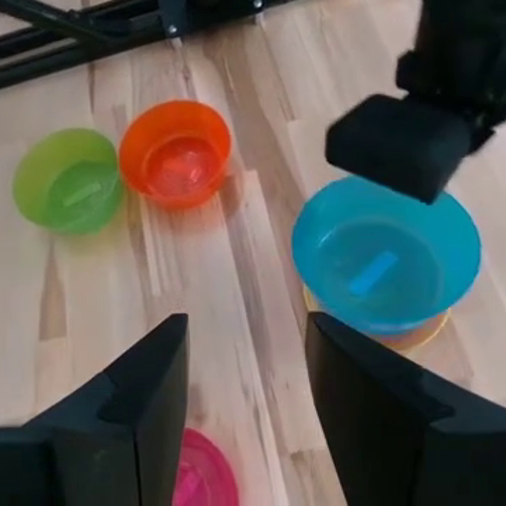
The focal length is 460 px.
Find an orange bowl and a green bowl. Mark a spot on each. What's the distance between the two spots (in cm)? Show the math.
Orange bowl: pixel (177, 141), depth ≈ 51.6 cm
Green bowl: pixel (68, 184), depth ≈ 52.2 cm
Difference across the image ≈ 13.6 cm
Depth difference = 52.2 - 51.6 = 0.6 cm
Total distance = √(difference across the image² + depth difference²) = √(13.6² + 0.6²) = 13.6 cm
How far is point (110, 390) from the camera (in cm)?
6.8
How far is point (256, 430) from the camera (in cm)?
39.6
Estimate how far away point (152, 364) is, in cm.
7.7
